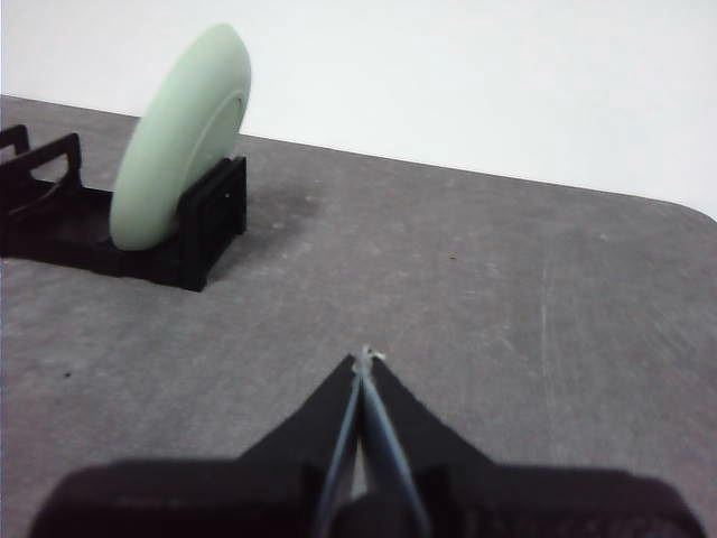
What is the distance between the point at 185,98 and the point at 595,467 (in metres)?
0.352

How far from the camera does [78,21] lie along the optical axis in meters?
0.714

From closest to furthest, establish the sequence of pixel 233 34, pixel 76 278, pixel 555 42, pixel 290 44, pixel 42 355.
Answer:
pixel 42 355 < pixel 233 34 < pixel 76 278 < pixel 555 42 < pixel 290 44

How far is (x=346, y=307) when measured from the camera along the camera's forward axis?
421 mm

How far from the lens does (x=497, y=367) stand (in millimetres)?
377

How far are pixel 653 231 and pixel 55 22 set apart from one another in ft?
2.822

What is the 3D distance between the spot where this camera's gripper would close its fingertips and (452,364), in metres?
0.262

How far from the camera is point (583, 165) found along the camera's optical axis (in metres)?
0.721

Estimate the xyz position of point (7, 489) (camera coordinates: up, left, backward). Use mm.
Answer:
(-111, 180, -251)

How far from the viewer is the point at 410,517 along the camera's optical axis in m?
0.075

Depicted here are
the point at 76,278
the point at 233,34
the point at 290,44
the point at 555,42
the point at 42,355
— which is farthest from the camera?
the point at 290,44

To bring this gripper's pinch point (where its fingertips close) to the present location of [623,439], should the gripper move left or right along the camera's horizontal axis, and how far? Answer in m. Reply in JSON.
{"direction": "right", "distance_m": 0.165}

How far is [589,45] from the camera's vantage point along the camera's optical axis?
64.7 cm

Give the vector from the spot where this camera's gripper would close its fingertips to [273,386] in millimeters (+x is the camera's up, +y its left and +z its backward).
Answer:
(-49, 63, -212)

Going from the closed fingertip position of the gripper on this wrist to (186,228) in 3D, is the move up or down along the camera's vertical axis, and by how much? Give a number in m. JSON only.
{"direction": "up", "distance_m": 0.060}

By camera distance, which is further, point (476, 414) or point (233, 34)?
point (233, 34)

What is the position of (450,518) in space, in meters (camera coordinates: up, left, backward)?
(-0.027, -0.009, -0.055)

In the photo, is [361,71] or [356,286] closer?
[356,286]

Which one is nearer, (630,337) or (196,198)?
(196,198)

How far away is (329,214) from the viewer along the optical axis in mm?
567

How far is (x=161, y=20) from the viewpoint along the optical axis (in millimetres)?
700

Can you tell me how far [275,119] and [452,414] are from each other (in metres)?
0.554

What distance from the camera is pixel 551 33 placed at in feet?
2.120

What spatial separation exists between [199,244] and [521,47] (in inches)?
19.64

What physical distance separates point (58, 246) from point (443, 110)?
0.507 metres

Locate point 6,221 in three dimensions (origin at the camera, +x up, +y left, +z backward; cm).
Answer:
(3.8, 29.9, -41.9)

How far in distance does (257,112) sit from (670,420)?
0.636 meters
